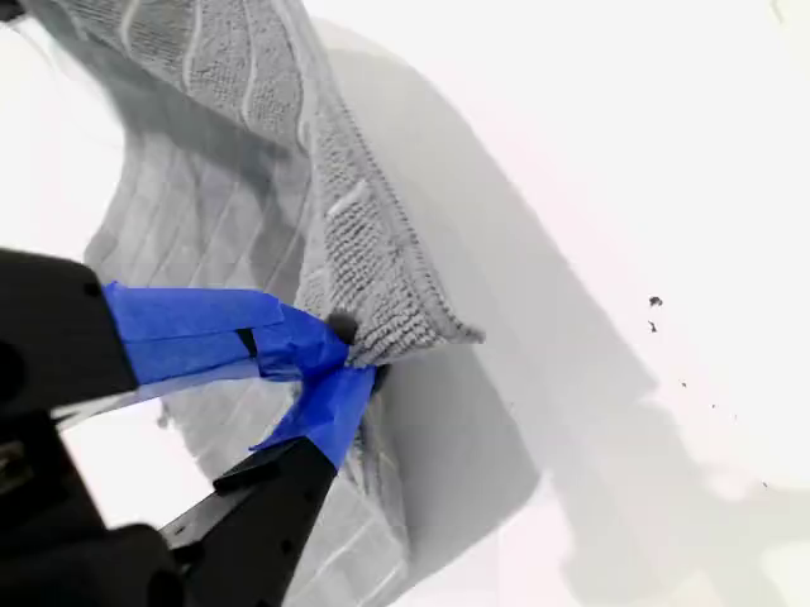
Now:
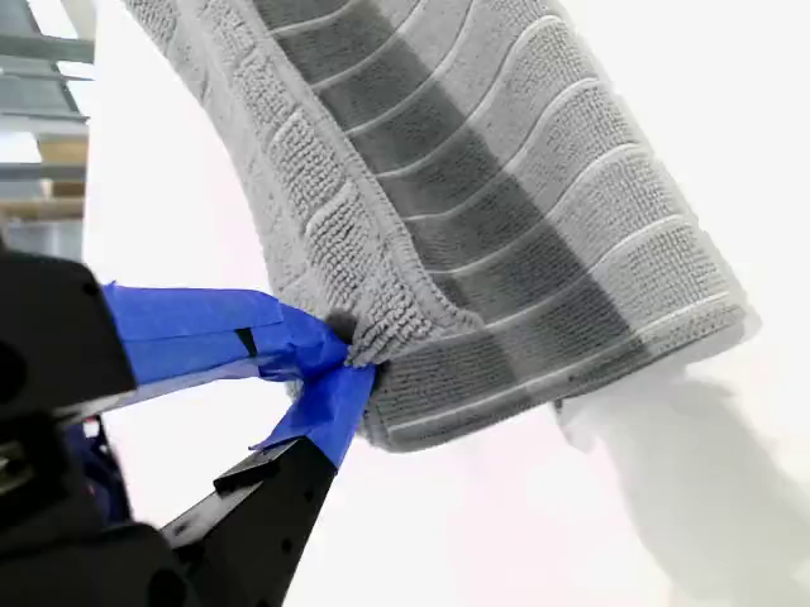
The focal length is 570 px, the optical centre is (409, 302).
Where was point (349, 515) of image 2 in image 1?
out of view
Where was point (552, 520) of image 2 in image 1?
out of view
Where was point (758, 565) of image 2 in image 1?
out of view
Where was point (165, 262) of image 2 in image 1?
out of view
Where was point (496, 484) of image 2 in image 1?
out of view
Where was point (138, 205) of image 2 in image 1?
out of view
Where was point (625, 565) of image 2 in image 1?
out of view
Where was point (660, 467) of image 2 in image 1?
out of view
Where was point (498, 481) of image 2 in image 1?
out of view
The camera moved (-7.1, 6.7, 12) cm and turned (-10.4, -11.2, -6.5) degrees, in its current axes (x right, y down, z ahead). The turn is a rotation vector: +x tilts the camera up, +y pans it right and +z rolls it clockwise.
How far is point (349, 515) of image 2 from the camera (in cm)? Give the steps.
In image 1: out of view, so can't triangulate
Depth: about 32.5 cm
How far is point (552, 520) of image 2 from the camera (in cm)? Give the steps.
In image 1: out of view, so can't triangulate
Depth: about 22.1 cm
